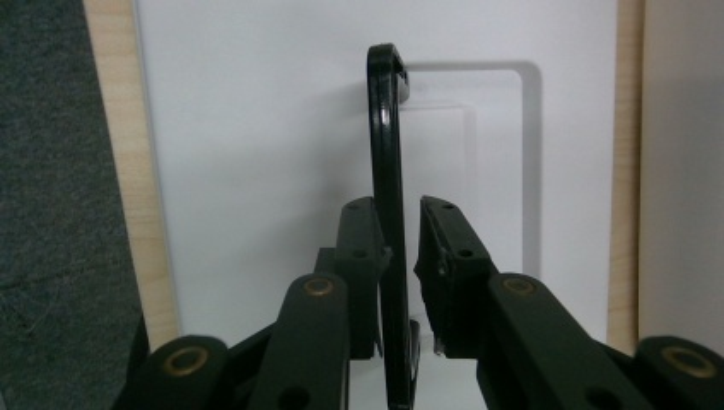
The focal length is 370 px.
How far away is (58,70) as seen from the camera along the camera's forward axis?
27.71 inches

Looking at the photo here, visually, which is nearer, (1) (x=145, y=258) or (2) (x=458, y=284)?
(2) (x=458, y=284)

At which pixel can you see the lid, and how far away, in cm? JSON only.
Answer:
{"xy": [256, 128], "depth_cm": 14.8}

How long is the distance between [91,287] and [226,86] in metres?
0.856

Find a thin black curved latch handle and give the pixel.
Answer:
[386, 154]

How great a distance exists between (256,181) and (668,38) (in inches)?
7.19

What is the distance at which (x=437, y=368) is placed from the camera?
173 mm

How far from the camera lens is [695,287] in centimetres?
15.5

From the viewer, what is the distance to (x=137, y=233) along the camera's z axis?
0.148m

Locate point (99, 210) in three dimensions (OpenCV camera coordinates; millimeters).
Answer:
(-543, 12, 761)

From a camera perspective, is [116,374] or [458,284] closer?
[458,284]

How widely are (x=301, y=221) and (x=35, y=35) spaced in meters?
0.854

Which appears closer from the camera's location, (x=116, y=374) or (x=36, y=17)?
(x=36, y=17)

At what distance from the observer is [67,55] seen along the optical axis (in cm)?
70.2

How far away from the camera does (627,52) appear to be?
0.171 meters

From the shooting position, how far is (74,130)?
726mm

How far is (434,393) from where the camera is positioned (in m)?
0.174

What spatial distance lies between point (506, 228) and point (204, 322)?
0.450 feet

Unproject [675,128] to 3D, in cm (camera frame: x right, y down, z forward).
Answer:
(13.3, -3.2, 15.6)
